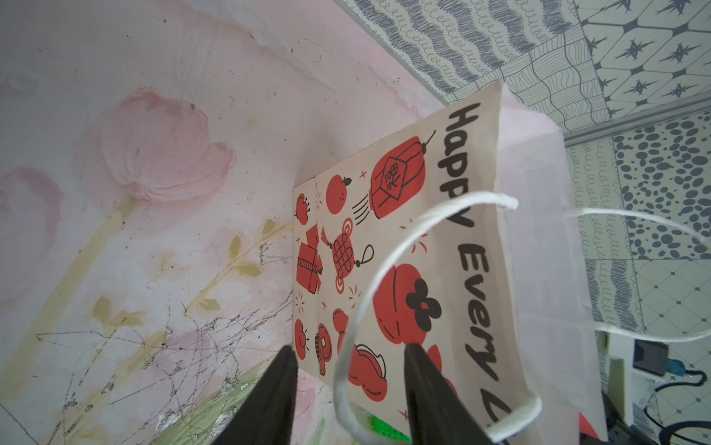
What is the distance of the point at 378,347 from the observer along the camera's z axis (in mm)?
182

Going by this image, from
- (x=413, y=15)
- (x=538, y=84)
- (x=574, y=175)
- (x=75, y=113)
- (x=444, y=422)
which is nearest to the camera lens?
(x=444, y=422)

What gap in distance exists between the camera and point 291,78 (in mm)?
359

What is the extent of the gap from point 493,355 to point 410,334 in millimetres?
52

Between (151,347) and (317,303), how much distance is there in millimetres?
154

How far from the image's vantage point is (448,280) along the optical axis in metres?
0.139

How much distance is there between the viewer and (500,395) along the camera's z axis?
0.377ft

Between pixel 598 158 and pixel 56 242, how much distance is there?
1.088m

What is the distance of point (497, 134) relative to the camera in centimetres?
12.2

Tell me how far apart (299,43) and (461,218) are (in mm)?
371

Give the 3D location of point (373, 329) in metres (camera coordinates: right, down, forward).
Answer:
(0.017, 0.079, 0.187)

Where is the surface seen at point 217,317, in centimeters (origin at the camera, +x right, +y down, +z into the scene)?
(-14.1, 10.0, 26.4)

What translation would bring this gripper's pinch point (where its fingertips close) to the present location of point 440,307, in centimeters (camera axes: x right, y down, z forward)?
(5.2, -0.1, 4.9)

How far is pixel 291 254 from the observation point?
1.069 ft

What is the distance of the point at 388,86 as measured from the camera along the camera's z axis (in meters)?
0.499

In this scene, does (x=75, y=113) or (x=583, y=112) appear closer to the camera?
(x=75, y=113)

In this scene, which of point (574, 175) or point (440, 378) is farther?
point (574, 175)

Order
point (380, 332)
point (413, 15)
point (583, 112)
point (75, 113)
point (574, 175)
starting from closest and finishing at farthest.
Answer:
point (380, 332) → point (75, 113) → point (413, 15) → point (583, 112) → point (574, 175)

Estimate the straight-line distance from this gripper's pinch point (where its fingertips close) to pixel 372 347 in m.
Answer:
0.103

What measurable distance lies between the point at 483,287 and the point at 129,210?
11.54 inches

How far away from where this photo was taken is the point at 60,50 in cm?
21.4

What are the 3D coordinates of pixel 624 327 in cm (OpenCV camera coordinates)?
(66.1, 25.0, 60.0)

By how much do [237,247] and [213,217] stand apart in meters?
0.040

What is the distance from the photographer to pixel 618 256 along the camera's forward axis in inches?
24.96

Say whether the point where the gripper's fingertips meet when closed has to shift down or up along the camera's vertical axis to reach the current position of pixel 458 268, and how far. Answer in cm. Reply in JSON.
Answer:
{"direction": "up", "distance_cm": 2.5}

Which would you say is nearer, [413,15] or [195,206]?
[195,206]

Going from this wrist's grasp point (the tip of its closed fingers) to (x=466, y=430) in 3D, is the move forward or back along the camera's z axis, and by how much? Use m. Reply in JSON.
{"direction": "back", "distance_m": 0.037}
